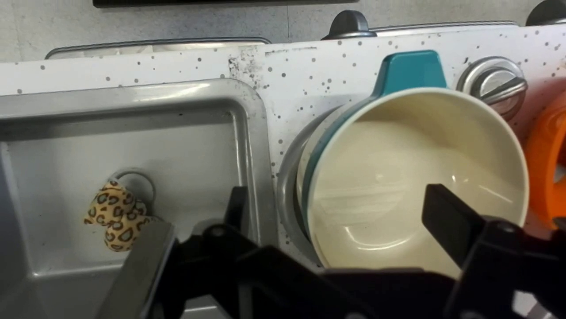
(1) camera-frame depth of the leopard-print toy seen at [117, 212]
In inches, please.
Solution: Approx. 11.0 inches.
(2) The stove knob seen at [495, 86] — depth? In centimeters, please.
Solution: Approx. 23.8 centimeters.
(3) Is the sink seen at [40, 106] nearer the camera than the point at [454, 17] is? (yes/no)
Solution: Yes.
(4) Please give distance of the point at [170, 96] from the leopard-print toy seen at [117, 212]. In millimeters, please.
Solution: Approx. 119 millimeters.
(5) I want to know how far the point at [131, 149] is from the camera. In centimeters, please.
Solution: Approx. 30.9 centimeters.
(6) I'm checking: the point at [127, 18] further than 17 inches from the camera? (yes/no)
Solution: Yes.
